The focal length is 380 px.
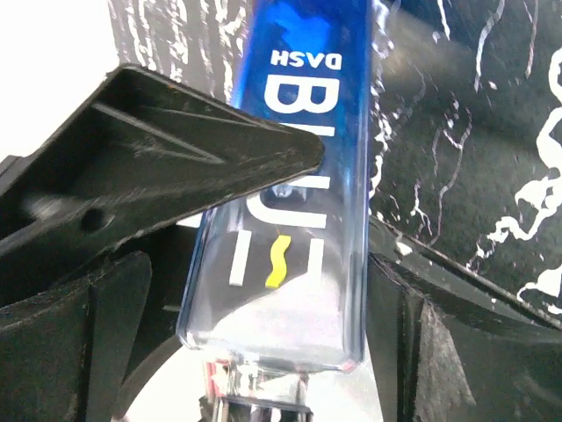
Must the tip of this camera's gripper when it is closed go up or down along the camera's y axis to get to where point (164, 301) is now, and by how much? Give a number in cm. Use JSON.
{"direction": "down", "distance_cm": 1.9}

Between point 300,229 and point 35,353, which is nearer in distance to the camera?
point 35,353

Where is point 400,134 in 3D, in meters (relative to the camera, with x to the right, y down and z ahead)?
(0.094, -0.060, 0.300)

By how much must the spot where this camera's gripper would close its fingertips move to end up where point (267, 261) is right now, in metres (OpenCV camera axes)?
(0.006, -0.002, -0.021)

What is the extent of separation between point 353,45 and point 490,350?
14.4 centimetres

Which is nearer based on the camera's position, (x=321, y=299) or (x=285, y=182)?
(x=321, y=299)

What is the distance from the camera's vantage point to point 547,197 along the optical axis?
9.28 inches

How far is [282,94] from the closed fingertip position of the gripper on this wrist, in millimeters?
70

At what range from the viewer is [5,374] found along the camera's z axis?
0.066 m

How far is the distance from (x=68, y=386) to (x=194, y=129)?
3.90 inches

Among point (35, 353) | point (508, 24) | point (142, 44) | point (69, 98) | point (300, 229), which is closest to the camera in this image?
point (35, 353)

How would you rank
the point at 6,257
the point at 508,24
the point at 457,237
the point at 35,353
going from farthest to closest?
the point at 457,237 → the point at 508,24 → the point at 6,257 → the point at 35,353

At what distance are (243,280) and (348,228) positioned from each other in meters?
0.040

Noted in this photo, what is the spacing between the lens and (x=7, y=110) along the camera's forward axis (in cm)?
66.0

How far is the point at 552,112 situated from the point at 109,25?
2.373 ft

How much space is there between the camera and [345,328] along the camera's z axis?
0.381ft

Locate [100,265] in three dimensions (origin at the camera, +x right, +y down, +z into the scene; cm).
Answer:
(-5.8, 1.8, 12.1)

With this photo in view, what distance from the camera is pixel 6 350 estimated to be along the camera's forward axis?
0.067 meters

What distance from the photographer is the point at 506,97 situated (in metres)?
0.234

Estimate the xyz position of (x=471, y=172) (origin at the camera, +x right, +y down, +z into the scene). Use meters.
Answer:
(0.133, -0.026, 0.267)

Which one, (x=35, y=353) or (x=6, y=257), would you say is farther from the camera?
(x=6, y=257)

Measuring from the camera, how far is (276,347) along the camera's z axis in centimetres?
11.3

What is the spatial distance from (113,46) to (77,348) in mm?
747

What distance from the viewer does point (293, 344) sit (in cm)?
11.3

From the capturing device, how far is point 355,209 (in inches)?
5.31

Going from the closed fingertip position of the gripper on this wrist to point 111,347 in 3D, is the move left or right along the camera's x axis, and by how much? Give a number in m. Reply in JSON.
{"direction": "left", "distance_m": 0.040}
